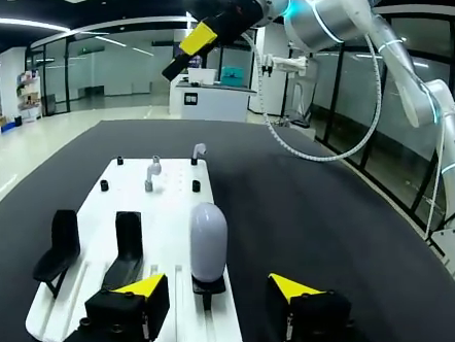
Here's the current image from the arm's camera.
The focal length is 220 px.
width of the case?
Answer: Roughly 0.021 metres
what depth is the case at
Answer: Roughly 0.119 metres
